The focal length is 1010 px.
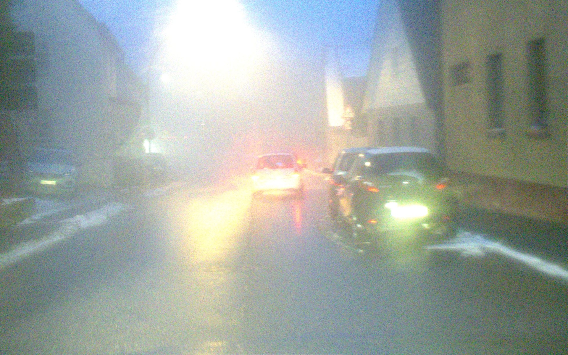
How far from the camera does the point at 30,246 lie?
17.0 metres

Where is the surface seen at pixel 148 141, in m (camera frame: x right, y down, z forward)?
(-6.00, -1.43, 45.42)

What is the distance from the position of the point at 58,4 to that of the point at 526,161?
27.8 meters

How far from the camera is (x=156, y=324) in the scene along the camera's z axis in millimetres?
9238

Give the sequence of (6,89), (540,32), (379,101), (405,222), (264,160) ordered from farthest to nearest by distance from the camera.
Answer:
(379,101) > (264,160) > (6,89) > (540,32) > (405,222)

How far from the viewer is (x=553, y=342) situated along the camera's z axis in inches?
315

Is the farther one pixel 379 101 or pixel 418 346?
pixel 379 101

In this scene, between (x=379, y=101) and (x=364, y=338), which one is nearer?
(x=364, y=338)

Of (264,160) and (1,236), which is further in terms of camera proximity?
(264,160)

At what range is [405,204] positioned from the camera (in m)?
15.7

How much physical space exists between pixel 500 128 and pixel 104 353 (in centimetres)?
1341

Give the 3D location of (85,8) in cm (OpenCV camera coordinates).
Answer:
(-807, -674, 4165)

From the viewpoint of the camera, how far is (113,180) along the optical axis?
138 ft

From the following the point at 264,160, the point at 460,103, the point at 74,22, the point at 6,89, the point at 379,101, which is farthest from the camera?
the point at 74,22

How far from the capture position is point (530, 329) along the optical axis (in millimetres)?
8579

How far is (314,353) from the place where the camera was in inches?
304

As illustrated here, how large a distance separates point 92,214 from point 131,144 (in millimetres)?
23845

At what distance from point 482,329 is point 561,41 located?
865 cm

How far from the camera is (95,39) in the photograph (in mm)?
41715

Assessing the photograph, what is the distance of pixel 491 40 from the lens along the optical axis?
800 inches

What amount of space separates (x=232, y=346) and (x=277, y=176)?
2323 cm

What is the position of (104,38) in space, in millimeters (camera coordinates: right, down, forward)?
(-7296, -5538, 41711)

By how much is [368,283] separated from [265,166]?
19.9m
